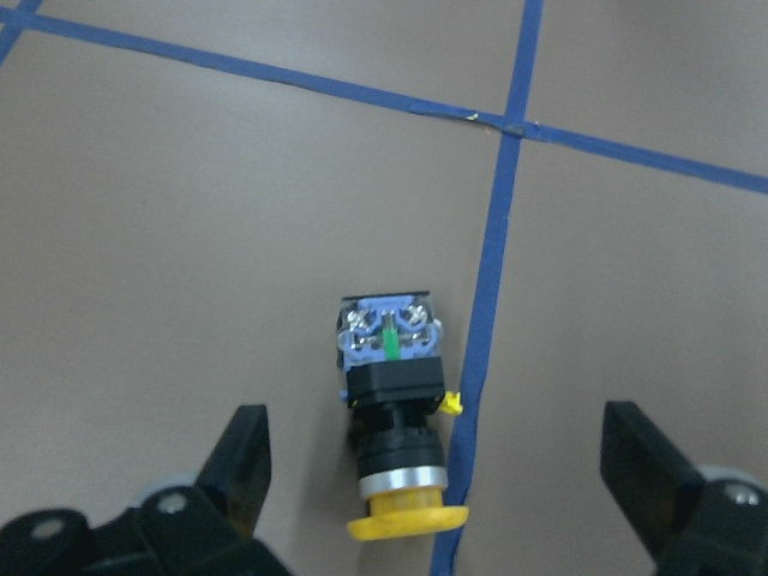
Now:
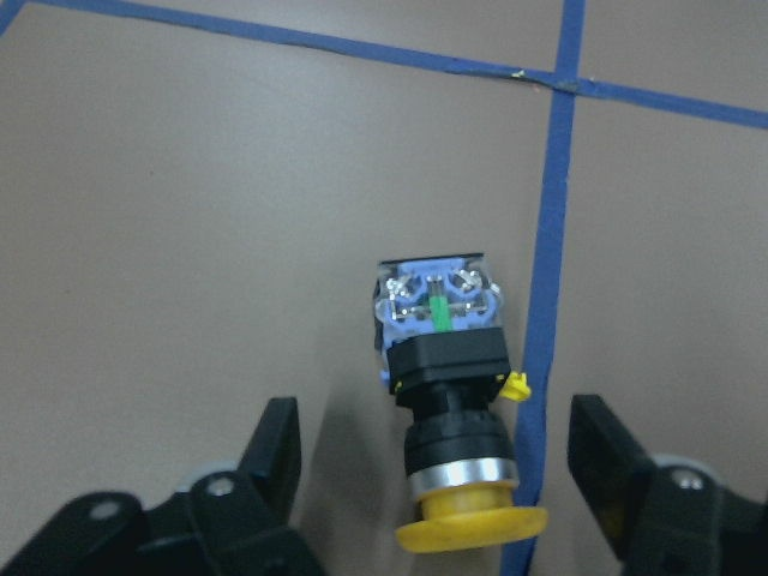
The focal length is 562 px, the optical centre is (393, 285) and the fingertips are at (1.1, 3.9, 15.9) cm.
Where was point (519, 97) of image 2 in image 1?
[471, 138]
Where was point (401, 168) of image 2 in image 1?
[365, 203]
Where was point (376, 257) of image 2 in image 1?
[341, 287]
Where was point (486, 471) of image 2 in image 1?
[421, 477]
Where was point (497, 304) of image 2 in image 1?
[438, 336]
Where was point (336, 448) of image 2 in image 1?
[301, 451]
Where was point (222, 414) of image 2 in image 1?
[206, 421]
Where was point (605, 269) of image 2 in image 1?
[534, 299]
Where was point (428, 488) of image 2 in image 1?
[374, 490]
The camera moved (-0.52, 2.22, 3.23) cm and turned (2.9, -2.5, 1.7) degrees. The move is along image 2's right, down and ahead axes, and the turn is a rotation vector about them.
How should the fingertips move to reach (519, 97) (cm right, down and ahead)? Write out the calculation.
Match in image 1: (471, 138)
Lens distortion: small
With the camera's turn undone = (471, 138) rotated by (-2.9, 2.5, -1.7) degrees = (491, 165)
Shift in y = 165 - 97 = 68 px
Pixels from centre = 165 - 285 = -120 px
Depth = (focal length · move down - pixels from centre · move ahead) / shift = (562 · 2.22 - (-120) · 3.23) / 68 = (1247.64 - (-387.6)) / 68 = 1635.24 / 68 = 24.0 cm
Right of the camera = (x - centre x) · depth / focal length = (519 - 393) · 24.0 / 562 = 5.4 cm
Down from the camera = (y - centre y) · depth / focal length = (97 - 285) · 24.0 / 562 = -8.0 cm
Offset = (right, down, depth) - fingertips = (5.4, -8.0, 24.0) - (1.1, 3.9, 15.9) = (4.3, -11.9, 8.1) cm
Would the fingertips close on that exact spot? no
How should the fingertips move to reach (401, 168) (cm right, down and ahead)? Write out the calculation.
Match in image 1: (365, 203)
Lens distortion: small
With the camera's turn undone = (365, 203) rotated by (-2.9, 2.5, -1.7) degrees = (388, 232)
Shift in y = 232 - 168 = 64 px
Pixels from centre = 232 - 285 = -53 px
Depth = (focal length · move down - pixels from centre · move ahead) / shift = (562 · 2.22 - (-53) · 3.23) / 64 = (1247.64 - (-171.19)) / 64 = 1418.83 / 64 = 22.2 cm
Right of the camera = (x - centre x) · depth / focal length = (401 - 393) · 22.2 / 562 = 0.3 cm
Down from the camera = (y - centre y) · depth / focal length = (168 - 285) · 22.2 / 562 = -4.6 cm
Offset = (right, down, depth) - fingertips = (0.3, -4.6, 22.2) - (1.1, 3.9, 15.9) = (-0.8, -8.5, 6.3) cm
Would the fingertips close on that exact spot? no
